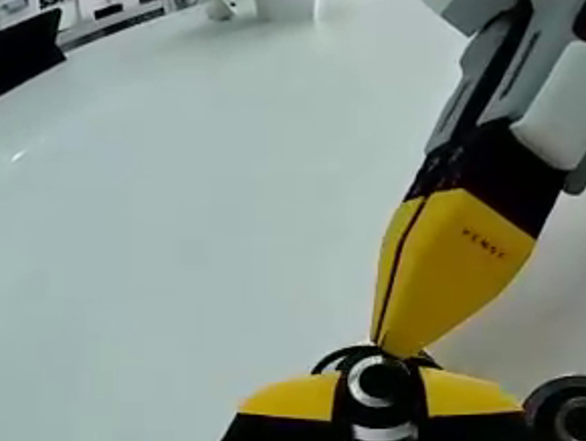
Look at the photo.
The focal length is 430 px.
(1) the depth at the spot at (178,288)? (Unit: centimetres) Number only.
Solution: 20.8
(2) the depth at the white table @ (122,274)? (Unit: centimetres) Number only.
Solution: 22.3
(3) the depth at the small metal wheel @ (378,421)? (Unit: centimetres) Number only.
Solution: 11.9
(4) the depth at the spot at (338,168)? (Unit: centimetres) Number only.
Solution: 27.6
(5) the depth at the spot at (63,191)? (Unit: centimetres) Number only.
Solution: 31.4
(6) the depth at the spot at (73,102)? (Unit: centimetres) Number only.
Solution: 52.4
